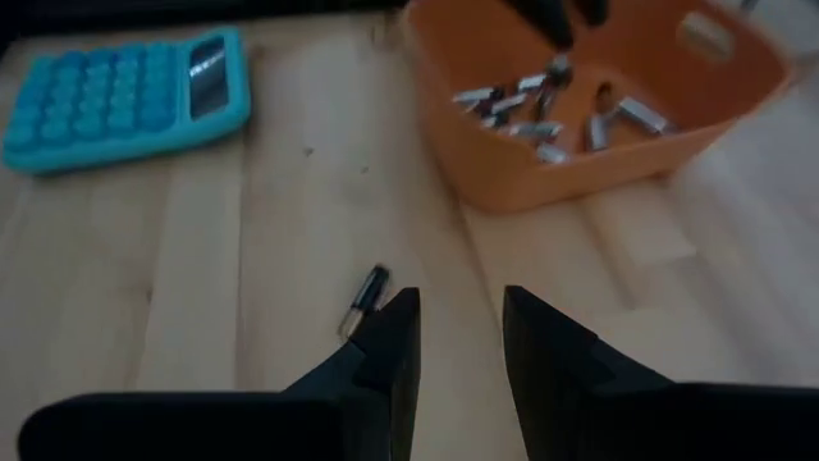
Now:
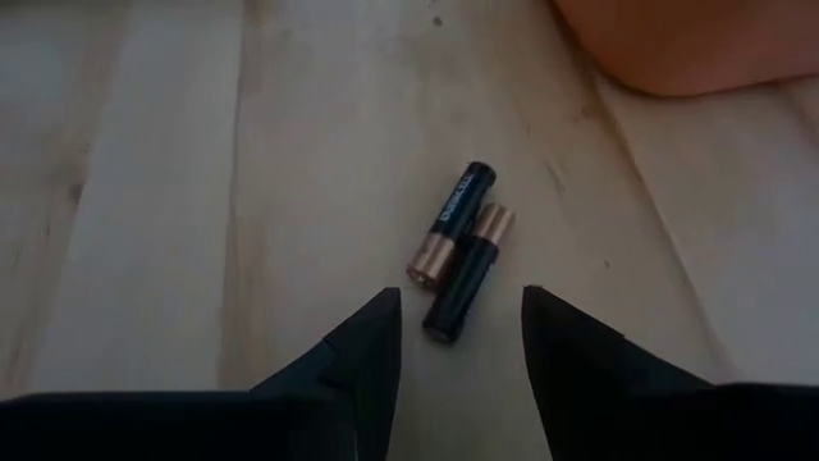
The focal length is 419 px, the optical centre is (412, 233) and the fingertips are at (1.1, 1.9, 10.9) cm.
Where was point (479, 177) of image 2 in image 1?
[378, 276]
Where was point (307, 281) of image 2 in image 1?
[281, 340]
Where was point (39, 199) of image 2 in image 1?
[125, 299]
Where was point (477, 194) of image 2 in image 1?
[377, 285]
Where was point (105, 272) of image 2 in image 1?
[168, 340]
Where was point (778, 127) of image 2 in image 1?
[571, 231]
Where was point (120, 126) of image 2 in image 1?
[171, 250]
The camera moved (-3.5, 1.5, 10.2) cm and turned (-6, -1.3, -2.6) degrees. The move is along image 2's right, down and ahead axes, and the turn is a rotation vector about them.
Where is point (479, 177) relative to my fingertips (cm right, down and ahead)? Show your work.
In image 1: (378, 276)
Lens distortion: small
Without the rotation = (378, 276) rotated by (6, 1.3, 2.6) degrees = (387, 231)
Shift in x = 387 - 479 = -92 px
Pixels from centre = 387 - 412 = -25 px
Depth = (focal length · move right - pixels from centre · move ahead) / shift = (419 · (-3.5) - (-25) · 10.2) / (-92) = (-1466.5 - (-255)) / (-92) = -1211.5 / (-92) = 13.2 cm
Right of the camera = (x - centre x) · depth / focal length = (479 - 412) · 13.2 / 419 = 2.1 cm
Down from the camera = (y - centre y) · depth / focal length = (177 - 233) · 13.2 / 419 = -1.8 cm
Offset = (right, down, depth) - fingertips = (2.1, -1.8, 13.2) - (1.1, 1.9, 10.9) = (1.0, -3.7, 2.3) cm
Between the fingers? no
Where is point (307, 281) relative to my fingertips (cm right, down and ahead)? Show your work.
In image 1: (281, 340)
Lens distortion: small, but the parallax is too slight for a reliable depth
Depth by eye ≈ 12.0 cm
Right of the camera = (x - centre x) · depth / focal length = (307 - 412) · 12.0 / 419 = -3.0 cm
Down from the camera = (y - centre y) · depth / focal length = (281 - 233) · 12.0 / 419 = 1.4 cm
Offset = (right, down, depth) - fingertips = (-3.0, 1.4, 12.0) - (1.1, 1.9, 10.9) = (-4.1, -0.5, 1.1) cm
Between the fingers? maybe
